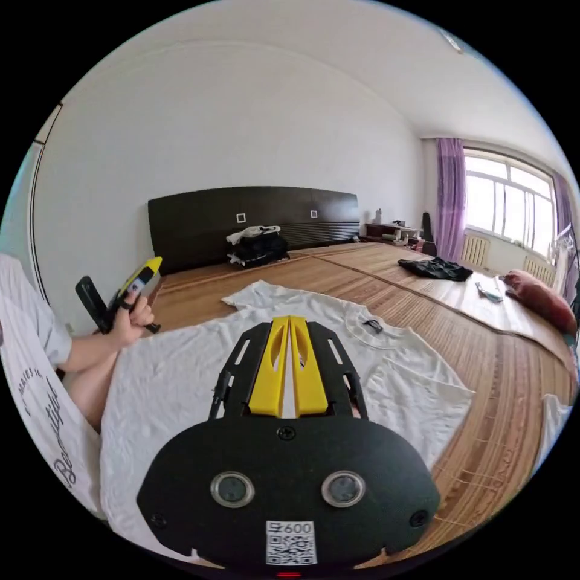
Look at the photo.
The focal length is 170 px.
Roughly how far is the spot at pixel [259, 379] from the spot at pixel [413, 318] in the actual scene?
A) 129.4 cm
B) 66.0 cm
C) 253.5 cm
D) 33.7 cm
B) 66.0 cm
between the spot at pixel [256, 177] and the spot at pixel [413, 318] which is further from camera
A) the spot at pixel [413, 318]
B) the spot at pixel [256, 177]
B) the spot at pixel [256, 177]
Of the two, the spot at pixel [183, 420] and the spot at pixel [440, 296], which one is farther back?
A) the spot at pixel [183, 420]
B) the spot at pixel [440, 296]
B) the spot at pixel [440, 296]
